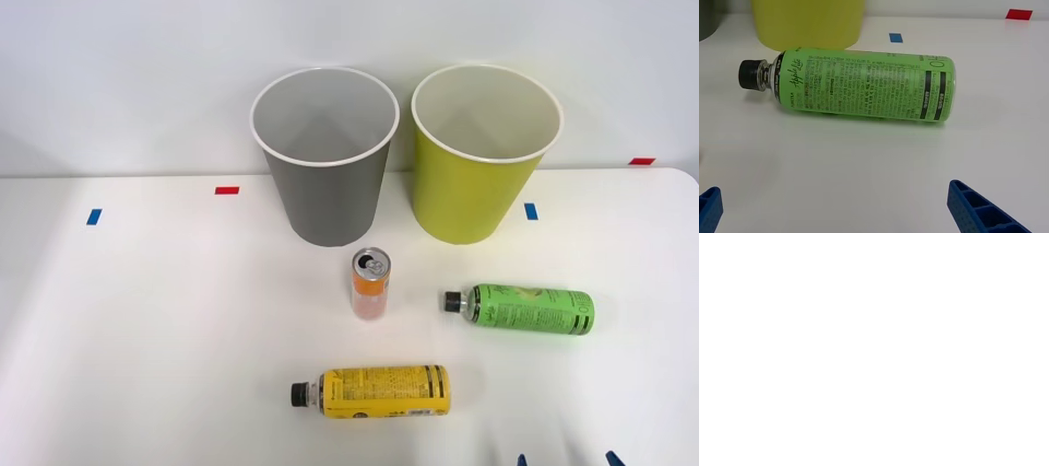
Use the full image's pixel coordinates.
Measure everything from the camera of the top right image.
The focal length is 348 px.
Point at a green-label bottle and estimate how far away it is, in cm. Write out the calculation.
Location: (857, 83)
Edge pixels: (738, 77), (954, 91)
Apparent span = sqrt((954 - 738)**2 + (91 - 77)**2) = 216 px
True span ~ 20.6 cm
Depth = focal length * true span / apparent span = 348 * 20.6 / 216 = 33.2 cm
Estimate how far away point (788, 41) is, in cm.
47.0
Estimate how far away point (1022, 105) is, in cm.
37.8
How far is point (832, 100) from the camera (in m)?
0.32
